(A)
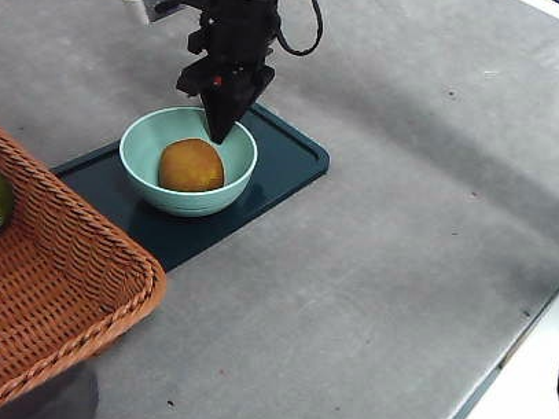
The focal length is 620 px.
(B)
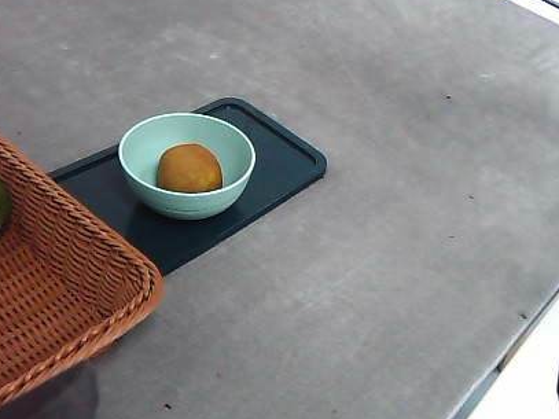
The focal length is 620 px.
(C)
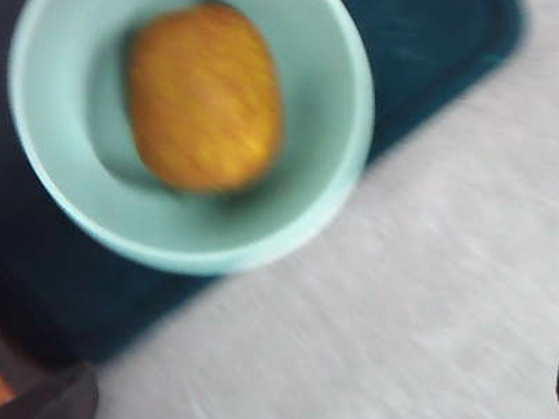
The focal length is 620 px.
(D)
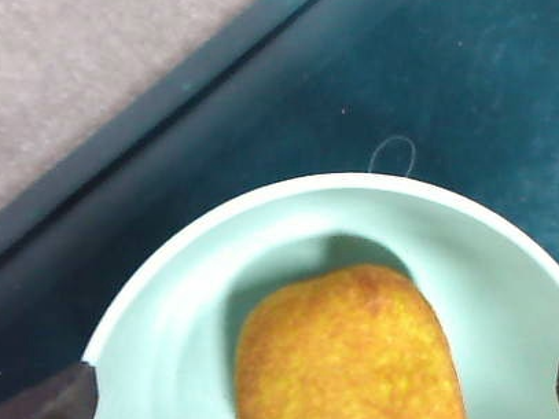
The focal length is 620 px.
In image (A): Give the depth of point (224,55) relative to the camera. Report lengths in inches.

approximately 21.9in

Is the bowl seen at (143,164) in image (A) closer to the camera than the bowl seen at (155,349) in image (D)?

nope

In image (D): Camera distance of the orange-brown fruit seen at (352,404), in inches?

approximately 5.6in

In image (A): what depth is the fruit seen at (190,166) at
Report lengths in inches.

approximately 22.5in

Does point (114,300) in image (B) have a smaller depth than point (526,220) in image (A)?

yep

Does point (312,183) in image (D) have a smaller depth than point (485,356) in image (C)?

yep

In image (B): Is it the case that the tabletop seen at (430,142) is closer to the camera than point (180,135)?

nope

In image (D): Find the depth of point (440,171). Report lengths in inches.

approximately 7.6in

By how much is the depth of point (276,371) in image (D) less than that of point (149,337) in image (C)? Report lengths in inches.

5.0in

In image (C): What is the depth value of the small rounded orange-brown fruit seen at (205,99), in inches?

approximately 9.3in

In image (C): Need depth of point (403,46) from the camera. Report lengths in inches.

approximately 11.5in

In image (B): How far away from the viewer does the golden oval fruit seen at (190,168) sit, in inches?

approximately 22.7in

